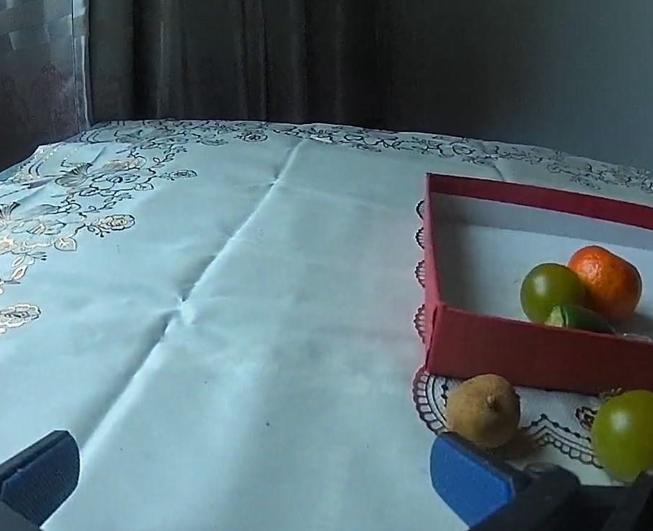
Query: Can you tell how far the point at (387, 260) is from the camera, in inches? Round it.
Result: 13 inches.
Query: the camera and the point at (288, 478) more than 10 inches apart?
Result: No.
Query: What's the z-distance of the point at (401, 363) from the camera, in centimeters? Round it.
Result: 24 centimeters.
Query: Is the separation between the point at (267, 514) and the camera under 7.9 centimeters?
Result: No.
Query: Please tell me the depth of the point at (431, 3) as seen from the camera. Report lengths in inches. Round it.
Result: 47 inches.
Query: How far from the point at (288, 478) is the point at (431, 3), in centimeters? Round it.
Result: 127 centimeters.
